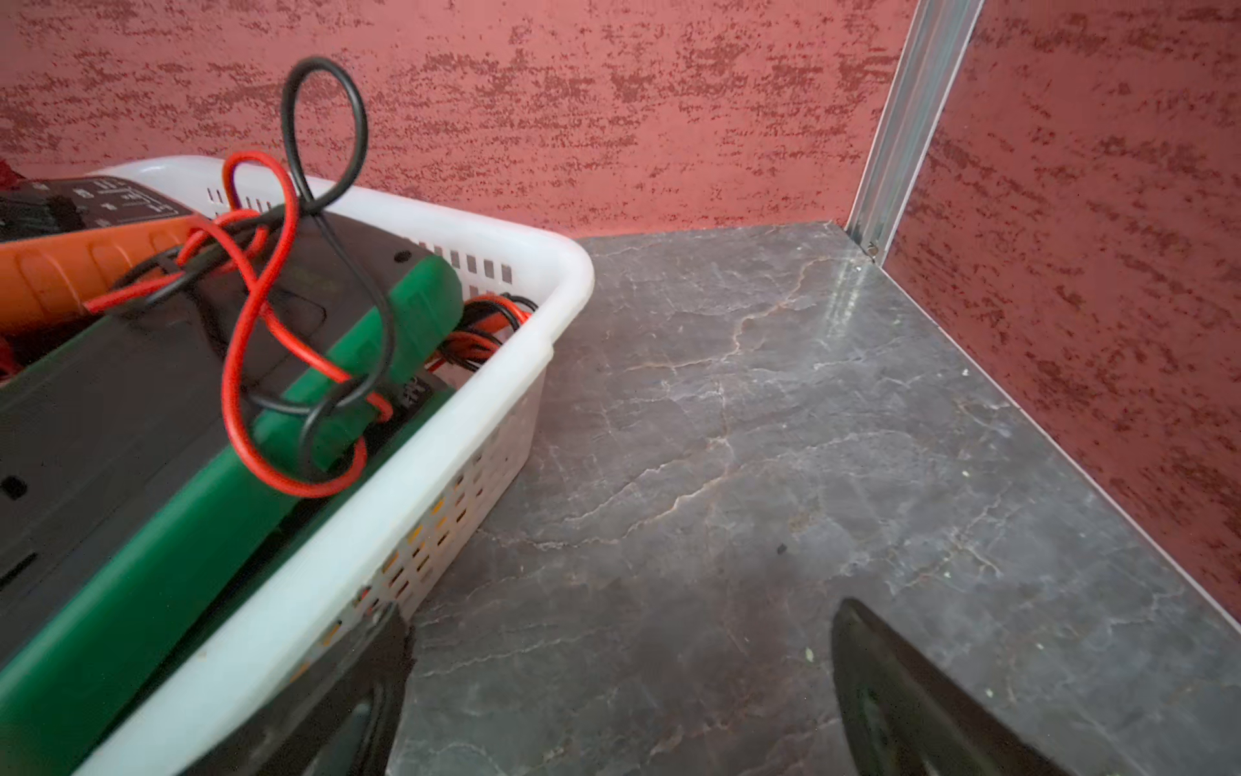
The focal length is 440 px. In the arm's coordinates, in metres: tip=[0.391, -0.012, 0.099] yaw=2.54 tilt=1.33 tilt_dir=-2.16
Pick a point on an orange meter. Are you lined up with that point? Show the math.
Orange meter: pixel (118, 224)
Going straight down, the gripper lands at: (627, 743)
Error right in the picture ≈ -0.191 m
Error up in the picture ≈ 0.123 m
Picture right, in the arm's axes = (cos(yaw), sin(yaw)) = (cos(2.54), sin(2.54)) = (-0.824, 0.566)
Picture up, in the arm's axes = (-sin(yaw), cos(yaw)) = (-0.566, -0.824)
Move = error right · picture right + error up · picture up = -0.191 · (-0.824, 0.566) + 0.123 · (-0.566, -0.824) = (0.088, -0.209) m
Goal = tip + move = (0.391, -0.012) + (0.088, -0.209) = (0.479, -0.221) m
Length of the move = √(0.088² + (-0.209)²) = 0.227 m
Lined up (within 0.02 m)? 0.227 ≥ 0.02, so no
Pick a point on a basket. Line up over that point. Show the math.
Basket: pixel (394, 537)
Going straight down, the gripper lands at: (627, 743)
Error right in the picture ≈ -0.049 m
Error up in the picture ≈ 0.013 m
Picture right, in the arm's axes = (cos(yaw), sin(yaw)) = (cos(2.54), sin(2.54)) = (-0.824, 0.566)
Picture up, in the arm's axes = (-sin(yaw), cos(yaw)) = (-0.566, -0.824)
Move = error right · picture right + error up · picture up = -0.049 · (-0.824, 0.566) + 0.013 · (-0.566, -0.824) = (0.033, -0.038) m
Goal = tip + move = (0.391, -0.012) + (0.033, -0.038) = (0.424, -0.050) m
Length of the move = √(0.033² + (-0.038)²) = 0.050 m
Lined up already (within 0.02 m)? 0.050 ≥ 0.02, so no
